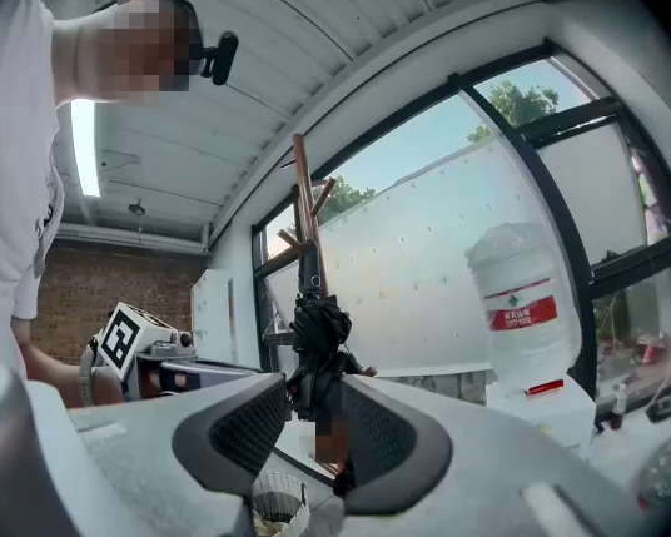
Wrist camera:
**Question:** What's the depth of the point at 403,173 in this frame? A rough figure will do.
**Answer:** 1.2 m.

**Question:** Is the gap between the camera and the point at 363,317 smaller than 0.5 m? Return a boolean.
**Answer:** False

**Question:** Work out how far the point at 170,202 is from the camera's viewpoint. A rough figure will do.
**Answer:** 1.9 m.

